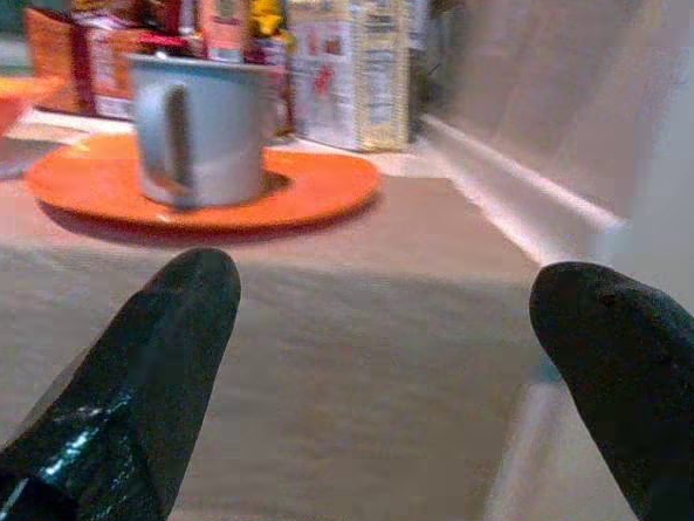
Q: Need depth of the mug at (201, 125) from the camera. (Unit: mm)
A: Maybe 250 mm.
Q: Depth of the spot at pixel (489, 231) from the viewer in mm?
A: Approximately 295 mm.
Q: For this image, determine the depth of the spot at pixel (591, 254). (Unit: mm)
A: I'd say 225 mm.
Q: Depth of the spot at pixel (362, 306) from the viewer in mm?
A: 233 mm or so.
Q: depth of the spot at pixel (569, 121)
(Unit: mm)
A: Looks like 271 mm.
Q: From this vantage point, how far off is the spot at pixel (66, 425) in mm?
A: Depth: 54 mm.
